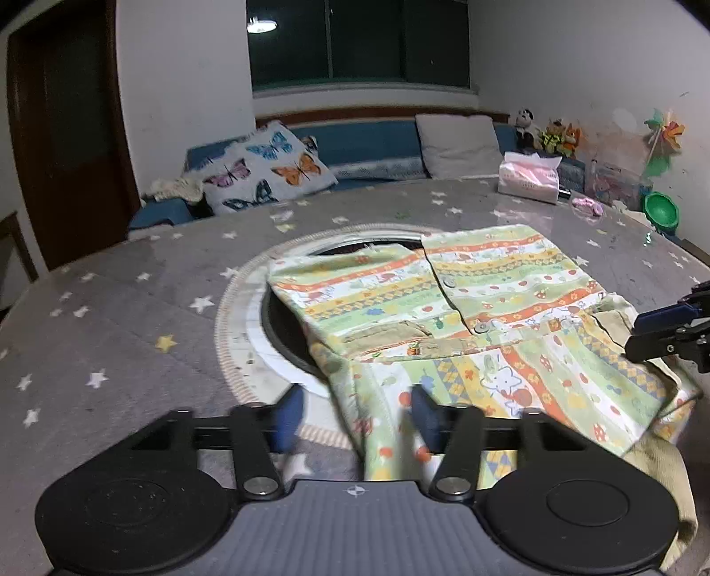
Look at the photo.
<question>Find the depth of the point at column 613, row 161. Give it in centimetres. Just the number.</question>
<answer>149.9</answer>
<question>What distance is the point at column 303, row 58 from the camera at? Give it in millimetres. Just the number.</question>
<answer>1995</answer>
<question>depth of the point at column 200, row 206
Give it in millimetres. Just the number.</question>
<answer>1354</answer>
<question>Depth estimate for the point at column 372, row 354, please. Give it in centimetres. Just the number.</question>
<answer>23.5</answer>
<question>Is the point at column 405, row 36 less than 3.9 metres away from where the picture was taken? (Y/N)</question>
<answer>Y</answer>
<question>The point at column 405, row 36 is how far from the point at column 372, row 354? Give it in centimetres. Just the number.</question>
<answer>308.3</answer>
